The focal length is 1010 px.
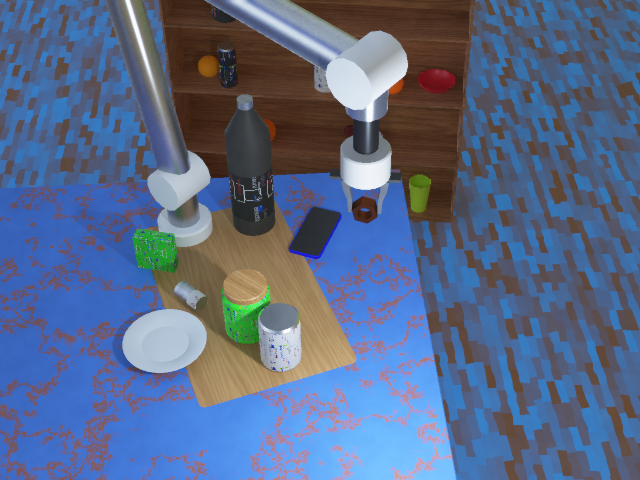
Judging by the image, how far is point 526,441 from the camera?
261.5cm

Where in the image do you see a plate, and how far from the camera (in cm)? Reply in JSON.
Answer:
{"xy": [164, 341], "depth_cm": 186.2}

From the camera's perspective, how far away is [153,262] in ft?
6.525

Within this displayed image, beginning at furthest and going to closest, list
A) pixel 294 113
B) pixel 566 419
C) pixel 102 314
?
pixel 294 113
pixel 566 419
pixel 102 314

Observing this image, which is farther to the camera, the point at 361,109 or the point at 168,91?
the point at 168,91

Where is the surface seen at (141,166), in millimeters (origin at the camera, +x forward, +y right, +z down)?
(3458, -612, -252)

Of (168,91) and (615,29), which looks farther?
(615,29)

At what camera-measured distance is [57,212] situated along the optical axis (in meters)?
2.134

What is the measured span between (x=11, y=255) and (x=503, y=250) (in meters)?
1.618

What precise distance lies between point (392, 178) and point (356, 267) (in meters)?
0.413

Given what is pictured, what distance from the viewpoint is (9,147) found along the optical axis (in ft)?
11.630

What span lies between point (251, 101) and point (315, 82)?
111.8cm

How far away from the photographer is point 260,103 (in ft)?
10.471

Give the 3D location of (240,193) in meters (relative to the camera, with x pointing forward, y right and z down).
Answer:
(1.999, -0.158, -0.092)

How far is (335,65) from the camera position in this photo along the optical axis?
4.797ft

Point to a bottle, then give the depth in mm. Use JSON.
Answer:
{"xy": [250, 170], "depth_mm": 1953}

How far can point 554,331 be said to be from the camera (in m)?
2.887

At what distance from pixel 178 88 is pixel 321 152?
1.574ft

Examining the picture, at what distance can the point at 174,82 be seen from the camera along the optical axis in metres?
3.009
